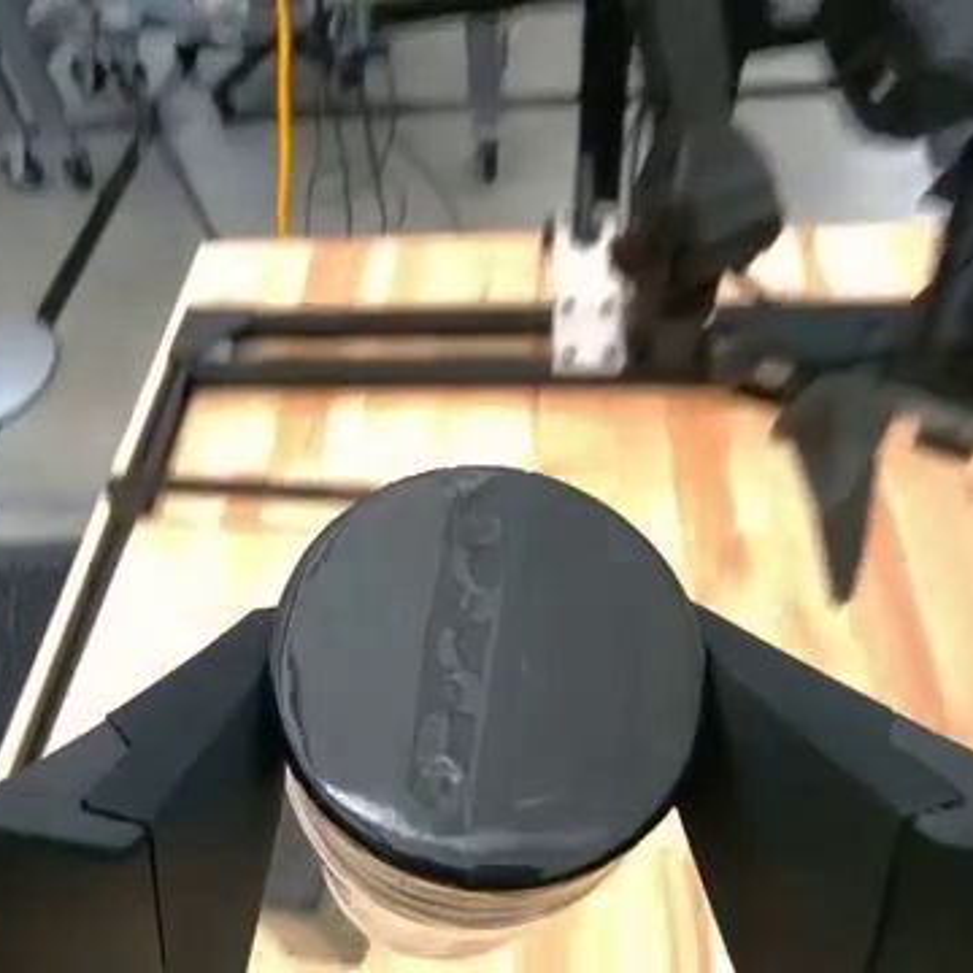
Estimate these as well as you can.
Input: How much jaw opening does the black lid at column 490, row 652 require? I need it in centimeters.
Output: 4.2 cm
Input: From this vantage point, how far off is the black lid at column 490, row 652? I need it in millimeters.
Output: 88 mm
